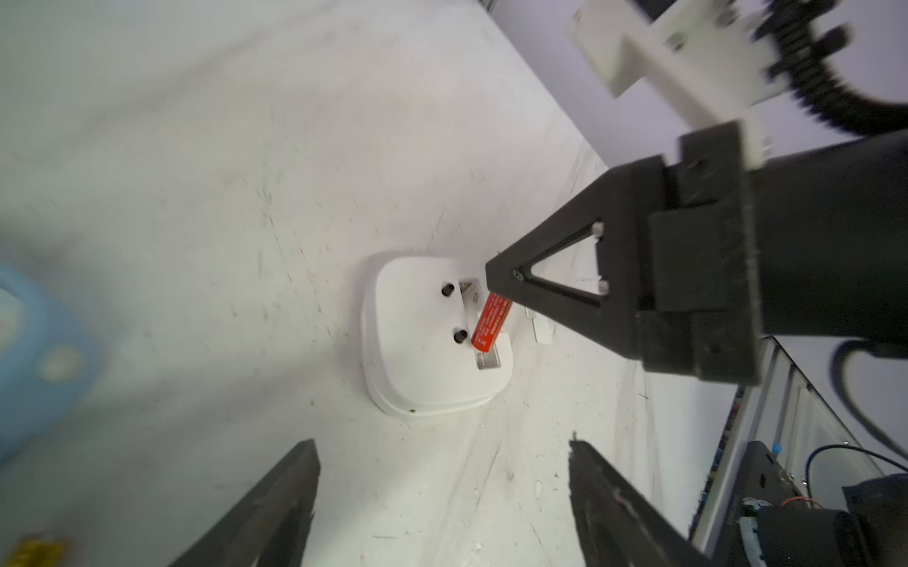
whats the distance to the red battery at pixel (496, 308) from the gripper fingers
I need it in cm. Answer in JSON.
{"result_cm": 9.7}
